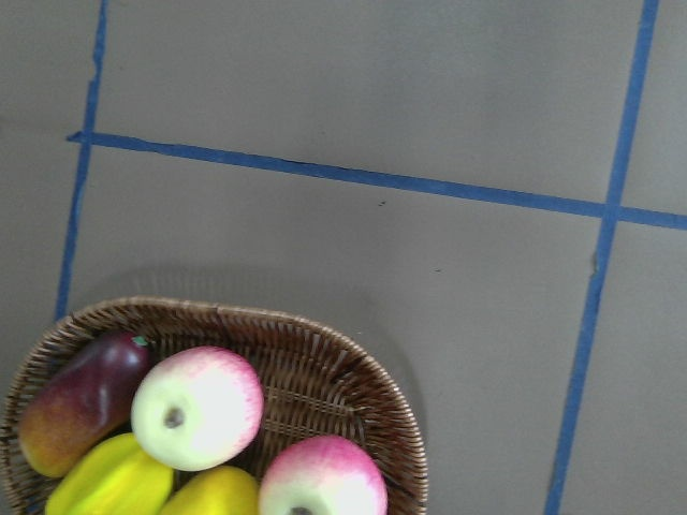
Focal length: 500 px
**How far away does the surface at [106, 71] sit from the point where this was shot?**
39.3 cm.

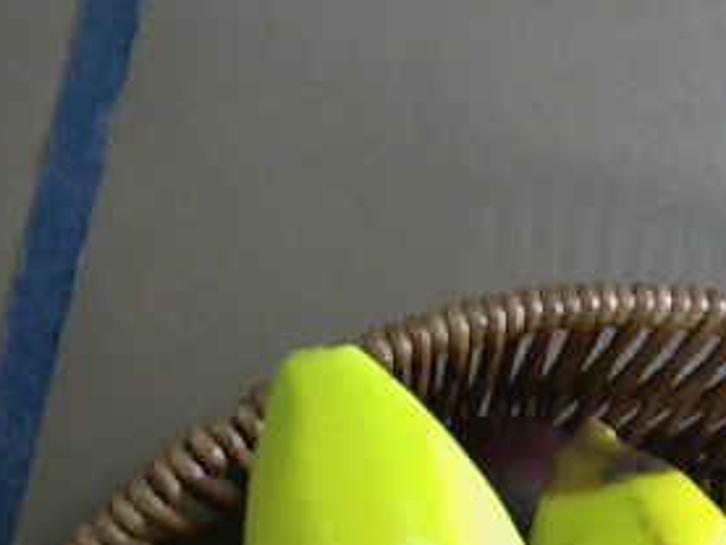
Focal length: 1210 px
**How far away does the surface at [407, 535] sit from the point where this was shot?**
13.3 cm.

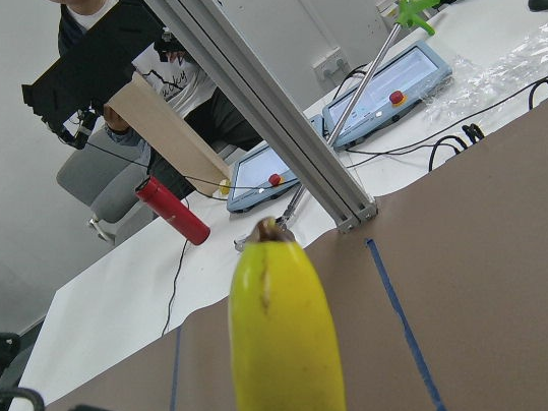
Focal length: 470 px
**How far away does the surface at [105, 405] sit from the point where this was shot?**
85.9 cm.

